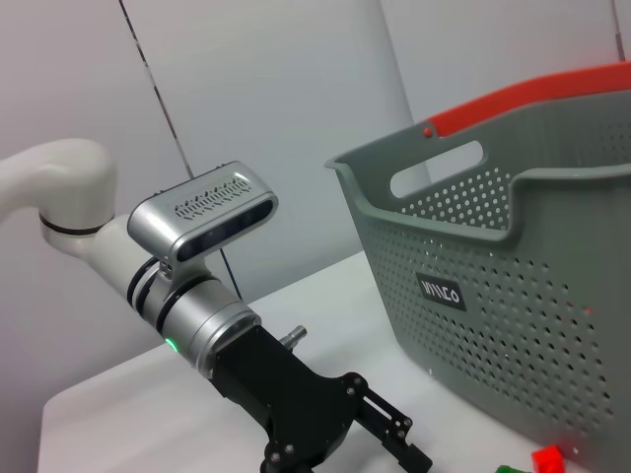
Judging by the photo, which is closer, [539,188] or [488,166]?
[539,188]

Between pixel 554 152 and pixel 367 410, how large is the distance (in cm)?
34.6

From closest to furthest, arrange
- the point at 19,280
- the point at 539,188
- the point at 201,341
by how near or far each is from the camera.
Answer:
the point at 539,188, the point at 201,341, the point at 19,280

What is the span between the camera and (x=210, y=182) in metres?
0.427

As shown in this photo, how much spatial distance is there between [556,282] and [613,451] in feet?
0.336

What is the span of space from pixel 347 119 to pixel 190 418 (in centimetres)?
49.7

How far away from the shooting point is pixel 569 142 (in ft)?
1.924

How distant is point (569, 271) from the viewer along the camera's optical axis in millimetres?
294

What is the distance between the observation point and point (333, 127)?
0.893 metres

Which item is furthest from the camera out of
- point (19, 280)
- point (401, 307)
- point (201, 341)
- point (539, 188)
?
point (19, 280)

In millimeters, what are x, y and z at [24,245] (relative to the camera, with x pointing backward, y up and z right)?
(-768, -9, -378)

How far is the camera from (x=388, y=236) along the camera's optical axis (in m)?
0.458

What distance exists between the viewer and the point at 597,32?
22.27 inches

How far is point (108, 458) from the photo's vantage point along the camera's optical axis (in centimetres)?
57.7

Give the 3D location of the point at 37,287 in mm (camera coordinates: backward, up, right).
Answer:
(-781, -63, -366)

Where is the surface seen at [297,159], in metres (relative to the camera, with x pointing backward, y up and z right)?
(-0.887, 0.118, -0.035)

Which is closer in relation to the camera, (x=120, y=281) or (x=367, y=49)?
(x=120, y=281)

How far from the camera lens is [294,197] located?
2.943ft

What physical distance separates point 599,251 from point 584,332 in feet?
0.178

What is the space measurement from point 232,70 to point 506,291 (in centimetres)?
59.9

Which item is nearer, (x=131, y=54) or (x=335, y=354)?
(x=335, y=354)

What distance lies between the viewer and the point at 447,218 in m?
0.613

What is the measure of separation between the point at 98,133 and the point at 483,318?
1.974 ft
